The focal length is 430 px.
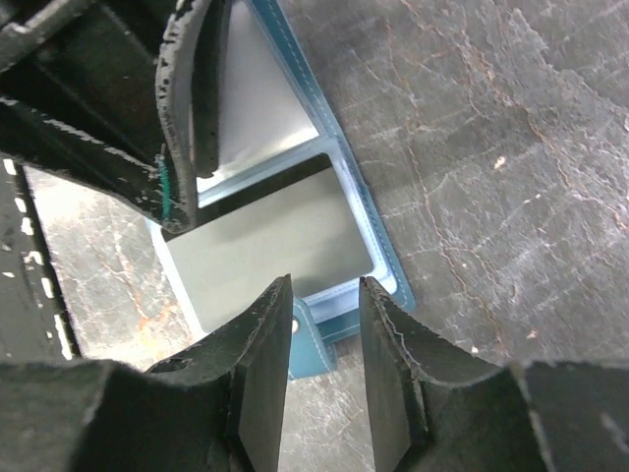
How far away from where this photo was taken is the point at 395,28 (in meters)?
0.18

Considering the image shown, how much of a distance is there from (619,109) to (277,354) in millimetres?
158

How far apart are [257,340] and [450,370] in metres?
0.04

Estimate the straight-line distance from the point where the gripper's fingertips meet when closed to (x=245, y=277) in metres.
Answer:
0.06

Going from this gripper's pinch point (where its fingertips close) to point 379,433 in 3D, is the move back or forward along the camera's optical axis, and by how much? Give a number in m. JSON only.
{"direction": "back", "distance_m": 0.039}

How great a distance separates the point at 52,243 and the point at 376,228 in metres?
0.17

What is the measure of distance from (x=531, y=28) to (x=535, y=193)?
0.215ft

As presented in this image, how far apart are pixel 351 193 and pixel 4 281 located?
0.20m

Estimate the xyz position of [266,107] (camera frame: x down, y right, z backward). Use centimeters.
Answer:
(-5.6, -2.0, -18.6)

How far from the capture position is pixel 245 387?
7.7 centimetres

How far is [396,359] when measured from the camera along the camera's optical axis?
80mm

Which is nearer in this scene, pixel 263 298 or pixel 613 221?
pixel 263 298

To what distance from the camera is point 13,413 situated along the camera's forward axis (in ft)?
0.10

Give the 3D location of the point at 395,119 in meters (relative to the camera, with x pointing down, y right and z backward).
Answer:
(-0.050, 0.035, -0.180)

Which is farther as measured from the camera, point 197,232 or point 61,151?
point 197,232

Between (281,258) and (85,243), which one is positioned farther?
(85,243)

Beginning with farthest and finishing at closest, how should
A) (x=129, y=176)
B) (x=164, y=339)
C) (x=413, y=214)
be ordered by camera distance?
(x=164, y=339) → (x=413, y=214) → (x=129, y=176)

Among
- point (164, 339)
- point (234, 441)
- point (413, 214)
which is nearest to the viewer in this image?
point (234, 441)

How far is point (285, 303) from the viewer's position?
0.14 m

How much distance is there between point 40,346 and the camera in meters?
0.23

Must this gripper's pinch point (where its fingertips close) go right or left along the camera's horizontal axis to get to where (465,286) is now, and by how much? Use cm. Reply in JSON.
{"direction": "right", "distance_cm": 6.1}

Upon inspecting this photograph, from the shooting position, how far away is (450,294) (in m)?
0.18

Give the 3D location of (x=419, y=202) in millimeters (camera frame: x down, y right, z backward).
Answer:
(-14, 45, -180)

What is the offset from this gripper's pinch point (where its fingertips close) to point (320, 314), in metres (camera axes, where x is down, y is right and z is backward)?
(0.017, -0.001, -0.037)

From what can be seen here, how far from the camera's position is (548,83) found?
16.5 centimetres

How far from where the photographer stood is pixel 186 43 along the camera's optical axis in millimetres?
94

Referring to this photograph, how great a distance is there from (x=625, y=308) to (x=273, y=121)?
6.46 inches
